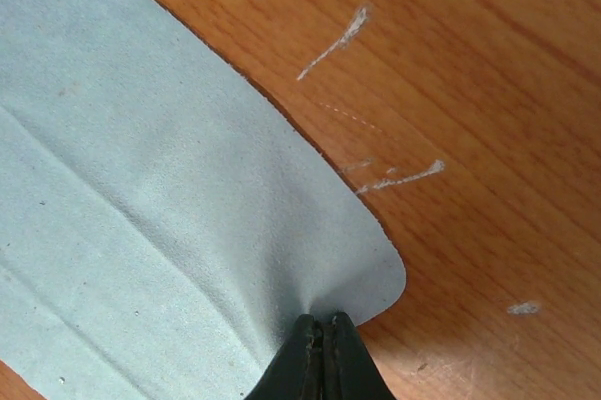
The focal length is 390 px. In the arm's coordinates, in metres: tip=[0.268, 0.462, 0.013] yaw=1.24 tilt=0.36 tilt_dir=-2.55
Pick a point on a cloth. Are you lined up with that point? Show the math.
Cloth: at (150, 207)
Where the gripper would land: (326, 326)
Gap right in the image ≈ -0.047 m
Gap up in the image ≈ 0.028 m
Image right, in the arm's axes = (cos(yaw), sin(yaw)) = (cos(1.24), sin(1.24)) = (0.325, 0.946)
Image up, in the arm's axes = (-sin(yaw), cos(yaw)) = (-0.946, 0.325)
Move = gap right × image right + gap up × image up = -0.047 × (0.325, 0.946) + 0.028 × (-0.946, 0.325) = (-0.042, -0.035) m
New position = tip + move = (0.268, 0.462) + (-0.042, -0.035) = (0.226, 0.427) m
Length of the move = √((-0.042)² + (-0.035)²) = 0.055 m
Lined up (within 0.02 m)? 0.055 ≥ 0.02, so no
